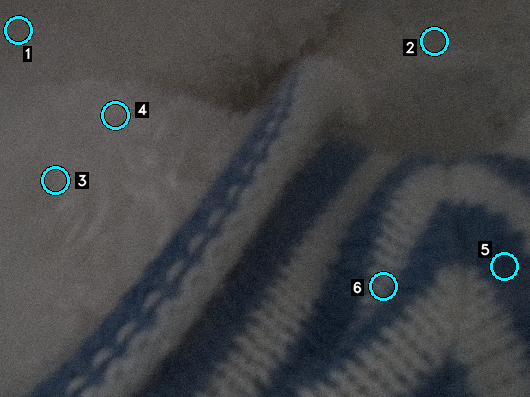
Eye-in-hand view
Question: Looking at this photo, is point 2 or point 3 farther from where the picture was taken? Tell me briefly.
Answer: Point 2 sits farther back.

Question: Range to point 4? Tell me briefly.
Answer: The camera is 8.7 cm from point 4.

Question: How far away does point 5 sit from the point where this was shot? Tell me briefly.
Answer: I'd estimate 6.8 cm.

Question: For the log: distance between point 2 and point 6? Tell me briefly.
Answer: Close to 11.8 cm.

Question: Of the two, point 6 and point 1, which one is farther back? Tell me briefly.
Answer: Point 1 is farther.

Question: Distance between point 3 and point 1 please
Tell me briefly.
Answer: It's about 5.8 cm.

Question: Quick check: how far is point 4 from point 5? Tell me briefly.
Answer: It's about 5.8 cm.

